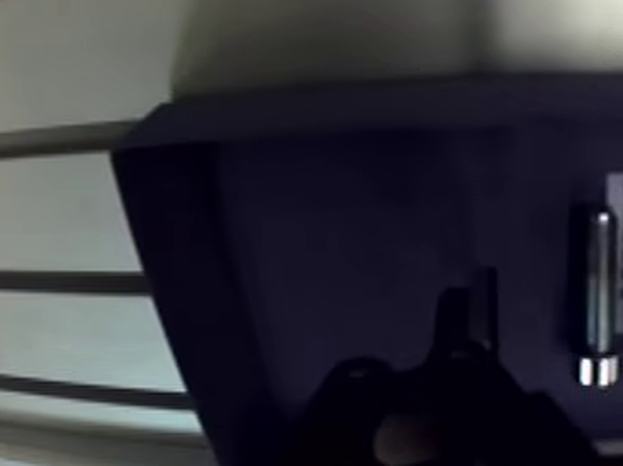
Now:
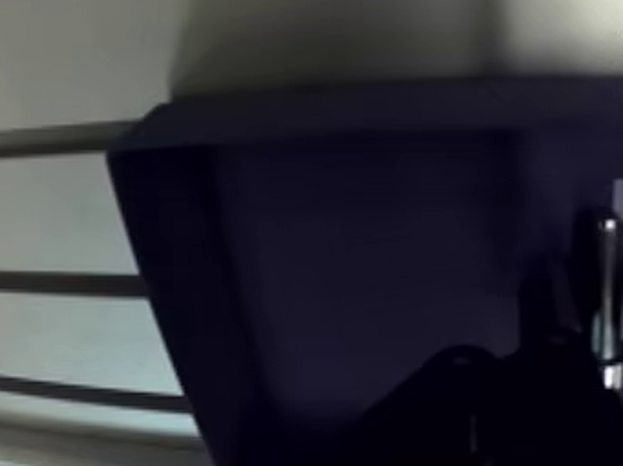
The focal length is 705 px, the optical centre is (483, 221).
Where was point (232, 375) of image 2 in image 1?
[234, 370]
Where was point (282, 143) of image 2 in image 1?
[281, 141]
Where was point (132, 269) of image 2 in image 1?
[136, 267]
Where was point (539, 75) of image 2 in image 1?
[532, 73]
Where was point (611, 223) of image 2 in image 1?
[604, 217]
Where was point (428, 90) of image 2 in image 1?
[423, 88]
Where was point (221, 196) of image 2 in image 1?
[222, 194]
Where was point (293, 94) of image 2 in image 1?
[291, 93]
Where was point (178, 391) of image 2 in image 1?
[181, 388]
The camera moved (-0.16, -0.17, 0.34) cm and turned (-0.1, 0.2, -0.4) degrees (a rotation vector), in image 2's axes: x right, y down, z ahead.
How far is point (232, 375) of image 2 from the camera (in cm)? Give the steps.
Match in image 1: (234, 370)
Lens distortion: too large to triangulate
Depth by eye ≈ 19.1 cm
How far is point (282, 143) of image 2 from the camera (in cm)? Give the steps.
Match in image 1: (281, 141)
Lens distortion: too large to triangulate
Depth by eye ≈ 17.0 cm
